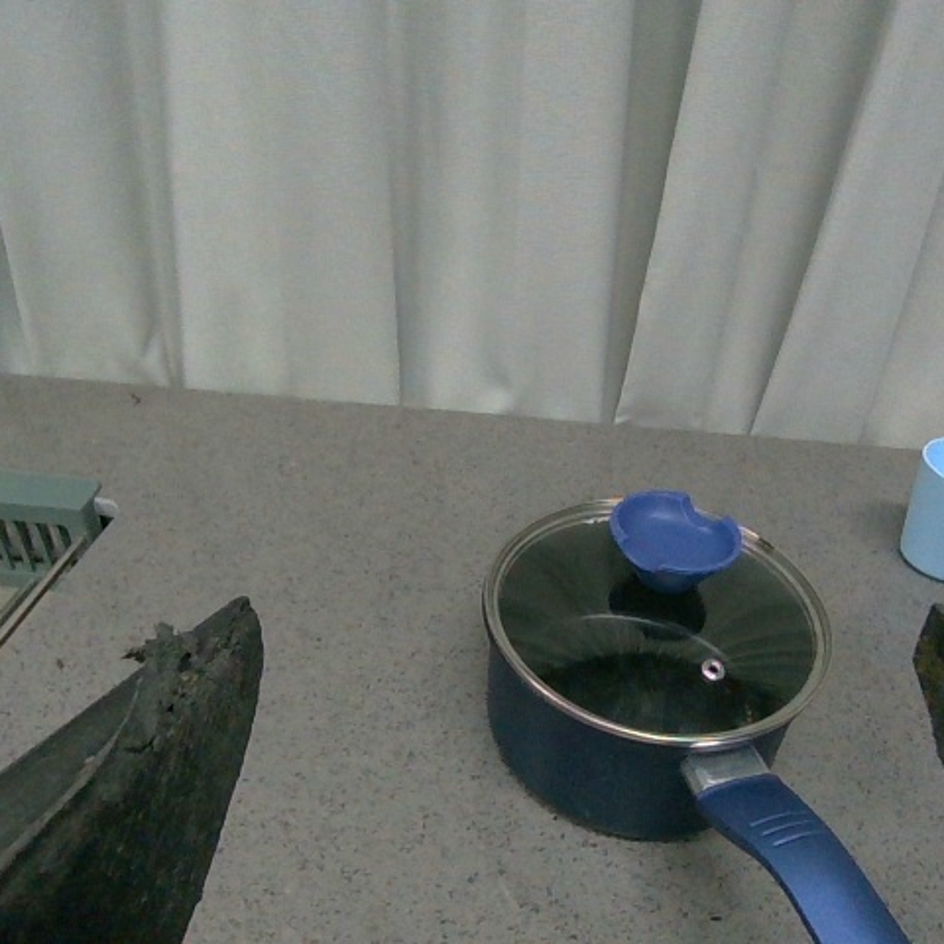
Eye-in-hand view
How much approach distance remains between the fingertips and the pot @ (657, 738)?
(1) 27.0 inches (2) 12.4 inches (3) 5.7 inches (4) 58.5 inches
3
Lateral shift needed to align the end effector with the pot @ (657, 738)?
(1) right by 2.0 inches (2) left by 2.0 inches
1
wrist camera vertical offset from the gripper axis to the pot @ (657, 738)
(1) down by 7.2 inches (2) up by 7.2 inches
1
